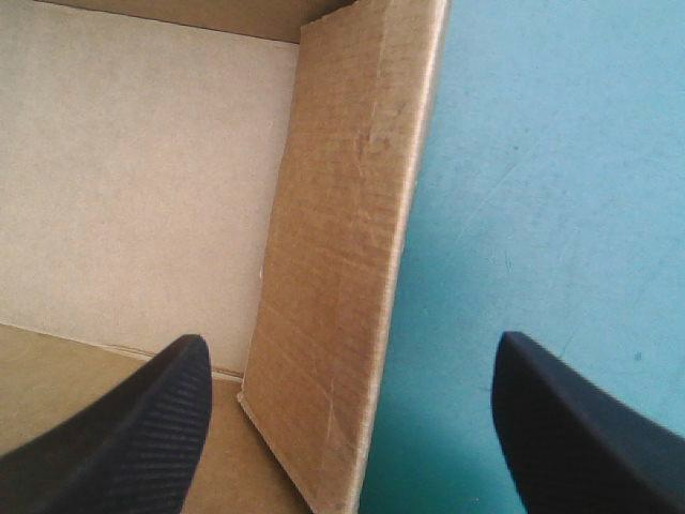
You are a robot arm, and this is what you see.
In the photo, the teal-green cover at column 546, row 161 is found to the right of the gripper.
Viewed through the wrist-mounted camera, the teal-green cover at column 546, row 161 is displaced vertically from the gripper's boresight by 1.5 cm up.
